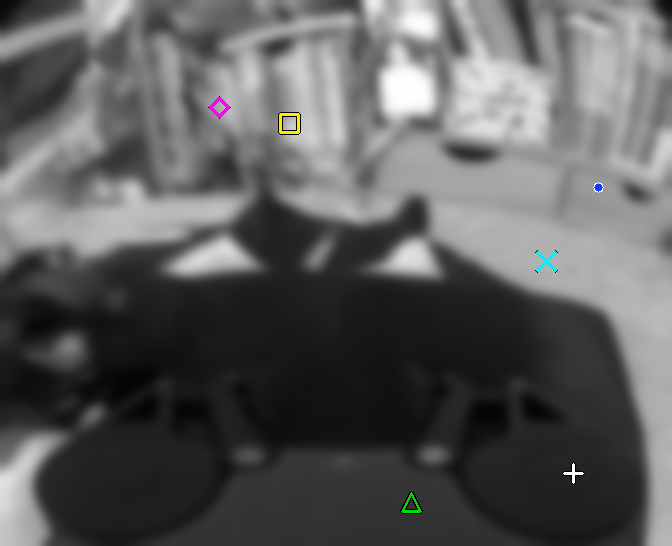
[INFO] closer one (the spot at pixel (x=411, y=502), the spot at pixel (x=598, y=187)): the spot at pixel (x=411, y=502)
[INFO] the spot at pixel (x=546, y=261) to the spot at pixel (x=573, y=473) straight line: 273 mm
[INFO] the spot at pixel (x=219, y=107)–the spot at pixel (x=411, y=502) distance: 506 mm
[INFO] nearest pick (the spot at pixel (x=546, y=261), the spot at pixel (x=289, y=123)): the spot at pixel (x=546, y=261)
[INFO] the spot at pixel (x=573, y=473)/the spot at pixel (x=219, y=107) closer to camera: the spot at pixel (x=573, y=473)
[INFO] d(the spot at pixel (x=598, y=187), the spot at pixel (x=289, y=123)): 426 mm
